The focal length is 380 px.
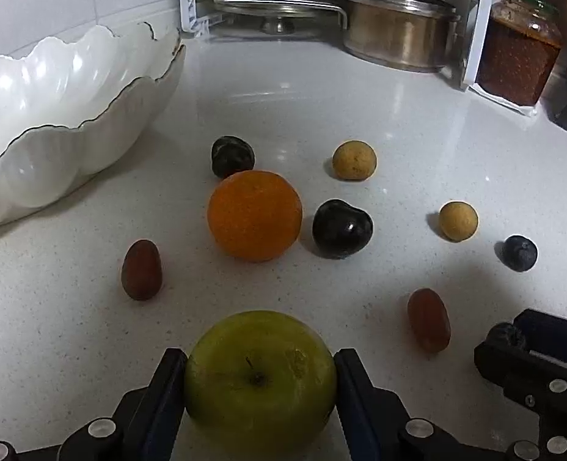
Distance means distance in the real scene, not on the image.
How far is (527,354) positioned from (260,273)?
0.124m

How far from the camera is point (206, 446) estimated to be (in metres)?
0.116

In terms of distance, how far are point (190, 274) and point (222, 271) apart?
0.050 feet

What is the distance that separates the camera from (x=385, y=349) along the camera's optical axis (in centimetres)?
14.9

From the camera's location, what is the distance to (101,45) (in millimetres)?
308

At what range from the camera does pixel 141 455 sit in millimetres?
63

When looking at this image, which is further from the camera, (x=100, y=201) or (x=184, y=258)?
(x=100, y=201)

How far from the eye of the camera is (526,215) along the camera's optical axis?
227 mm

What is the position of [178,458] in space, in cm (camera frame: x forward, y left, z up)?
(11.1, 3.6, -8.0)

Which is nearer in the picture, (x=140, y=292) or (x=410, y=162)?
(x=140, y=292)

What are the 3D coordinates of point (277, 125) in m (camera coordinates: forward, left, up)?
(0.288, 0.004, 0.083)

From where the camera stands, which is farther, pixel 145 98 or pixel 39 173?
pixel 145 98

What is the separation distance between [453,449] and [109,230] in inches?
7.56

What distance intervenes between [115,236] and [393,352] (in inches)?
5.96

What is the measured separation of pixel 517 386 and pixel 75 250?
0.215m

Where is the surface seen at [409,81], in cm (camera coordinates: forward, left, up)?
(39.9, -14.9, 17.6)

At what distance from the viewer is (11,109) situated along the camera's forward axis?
29.0 centimetres

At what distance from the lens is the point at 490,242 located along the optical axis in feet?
0.665

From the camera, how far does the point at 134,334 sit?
0.148m

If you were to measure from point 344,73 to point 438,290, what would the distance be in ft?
0.995

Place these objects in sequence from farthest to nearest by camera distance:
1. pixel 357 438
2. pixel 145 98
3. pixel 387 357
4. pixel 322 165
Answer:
pixel 322 165
pixel 145 98
pixel 387 357
pixel 357 438

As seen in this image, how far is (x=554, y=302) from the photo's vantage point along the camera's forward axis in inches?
6.73

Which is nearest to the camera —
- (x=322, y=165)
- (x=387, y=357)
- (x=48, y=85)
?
(x=387, y=357)
